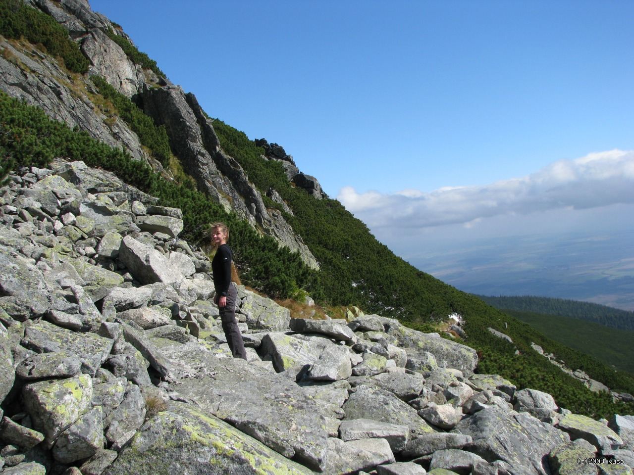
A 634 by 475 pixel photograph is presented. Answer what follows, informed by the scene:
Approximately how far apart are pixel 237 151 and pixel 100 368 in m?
31.8

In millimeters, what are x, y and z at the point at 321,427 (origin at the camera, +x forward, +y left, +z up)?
(4980, -61, -2444)

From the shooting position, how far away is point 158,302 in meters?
8.27

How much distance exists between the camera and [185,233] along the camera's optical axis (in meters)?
14.0

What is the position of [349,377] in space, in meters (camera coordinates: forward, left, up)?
(8.16, -0.68, -2.95)

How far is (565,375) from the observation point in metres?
24.4

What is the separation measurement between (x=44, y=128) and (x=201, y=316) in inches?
440

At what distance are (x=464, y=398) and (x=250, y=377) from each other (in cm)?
456

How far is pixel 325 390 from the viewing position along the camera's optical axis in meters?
7.01

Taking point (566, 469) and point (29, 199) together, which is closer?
point (566, 469)

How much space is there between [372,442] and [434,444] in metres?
0.95

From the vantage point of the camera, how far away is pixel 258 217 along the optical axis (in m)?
26.9

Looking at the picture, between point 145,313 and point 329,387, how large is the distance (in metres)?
3.68

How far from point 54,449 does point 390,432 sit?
4084 millimetres

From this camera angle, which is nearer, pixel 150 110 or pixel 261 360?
pixel 261 360

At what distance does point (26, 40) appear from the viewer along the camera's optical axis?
78.2 ft

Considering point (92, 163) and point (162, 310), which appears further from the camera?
point (92, 163)

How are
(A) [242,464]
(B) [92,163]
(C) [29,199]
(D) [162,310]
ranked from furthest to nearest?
(B) [92,163] > (C) [29,199] > (D) [162,310] > (A) [242,464]

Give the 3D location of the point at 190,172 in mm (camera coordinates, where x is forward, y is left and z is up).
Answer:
(25922, 8441, 4361)

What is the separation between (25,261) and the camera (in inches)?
257

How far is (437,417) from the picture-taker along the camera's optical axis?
6637mm

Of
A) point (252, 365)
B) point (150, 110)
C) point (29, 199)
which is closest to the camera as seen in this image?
point (252, 365)

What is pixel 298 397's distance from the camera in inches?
219
